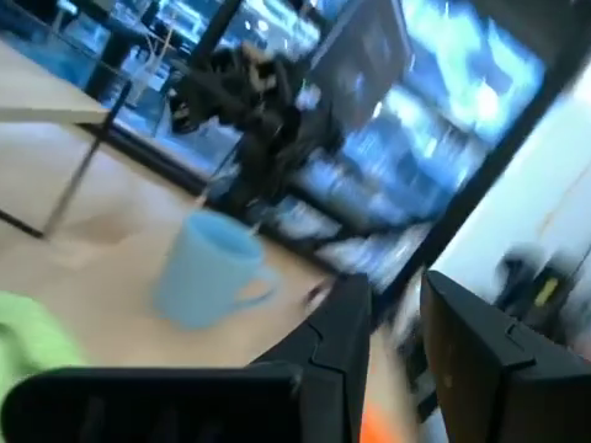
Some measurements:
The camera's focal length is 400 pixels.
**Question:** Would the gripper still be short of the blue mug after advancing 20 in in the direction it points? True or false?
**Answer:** False.

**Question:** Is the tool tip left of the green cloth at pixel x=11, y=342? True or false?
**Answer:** False.

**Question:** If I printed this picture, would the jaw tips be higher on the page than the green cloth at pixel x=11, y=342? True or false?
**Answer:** True.

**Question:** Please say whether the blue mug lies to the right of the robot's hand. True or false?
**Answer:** False.

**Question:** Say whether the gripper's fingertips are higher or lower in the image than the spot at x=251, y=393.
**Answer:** Higher.

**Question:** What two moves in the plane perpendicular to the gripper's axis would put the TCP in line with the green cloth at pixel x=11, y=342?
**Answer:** Left: 8.7 in, down: 3.8 in.

